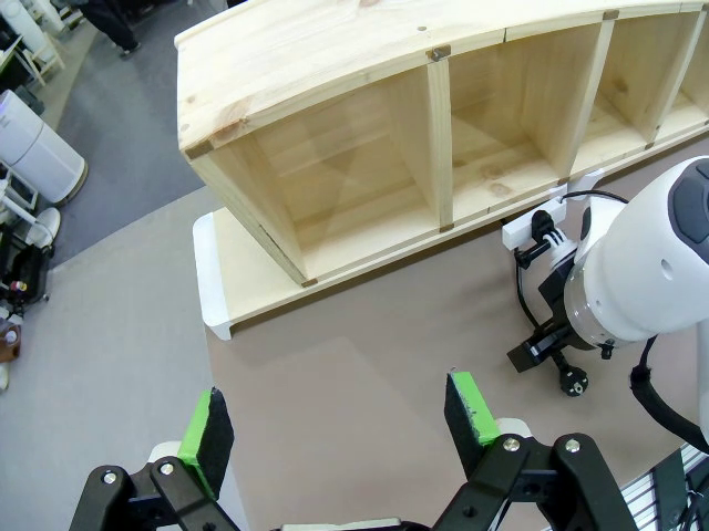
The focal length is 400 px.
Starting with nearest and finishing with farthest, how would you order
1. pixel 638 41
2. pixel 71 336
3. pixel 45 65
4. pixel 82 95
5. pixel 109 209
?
pixel 638 41
pixel 71 336
pixel 109 209
pixel 82 95
pixel 45 65

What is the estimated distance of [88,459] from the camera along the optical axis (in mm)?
1471

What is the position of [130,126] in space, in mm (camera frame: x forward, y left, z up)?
(2374, 1561, 1011)

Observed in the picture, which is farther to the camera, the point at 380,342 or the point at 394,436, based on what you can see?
the point at 380,342

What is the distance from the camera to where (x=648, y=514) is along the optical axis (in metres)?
0.35

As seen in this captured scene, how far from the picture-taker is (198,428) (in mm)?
111

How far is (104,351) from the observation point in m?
1.69

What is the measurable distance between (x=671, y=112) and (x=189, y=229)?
1.91 metres

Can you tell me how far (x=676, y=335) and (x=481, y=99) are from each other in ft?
1.51

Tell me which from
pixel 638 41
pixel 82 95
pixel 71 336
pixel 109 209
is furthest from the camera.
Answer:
pixel 82 95

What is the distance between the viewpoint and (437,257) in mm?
559

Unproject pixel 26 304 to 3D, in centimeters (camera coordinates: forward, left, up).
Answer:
(188.3, 202.6, -20.6)

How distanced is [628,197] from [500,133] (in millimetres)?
236

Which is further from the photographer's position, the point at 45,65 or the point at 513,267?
the point at 45,65

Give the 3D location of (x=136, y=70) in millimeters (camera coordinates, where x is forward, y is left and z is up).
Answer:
(2733, 1828, 1694)

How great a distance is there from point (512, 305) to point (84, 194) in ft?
8.79

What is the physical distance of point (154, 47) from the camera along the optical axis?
111.93 inches

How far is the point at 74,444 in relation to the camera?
1.52 m

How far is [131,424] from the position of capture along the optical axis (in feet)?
4.92

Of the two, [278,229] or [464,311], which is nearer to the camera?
[278,229]

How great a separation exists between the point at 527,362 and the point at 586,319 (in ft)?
0.40

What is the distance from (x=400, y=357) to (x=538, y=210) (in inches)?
10.27

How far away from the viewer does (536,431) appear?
0.44 m
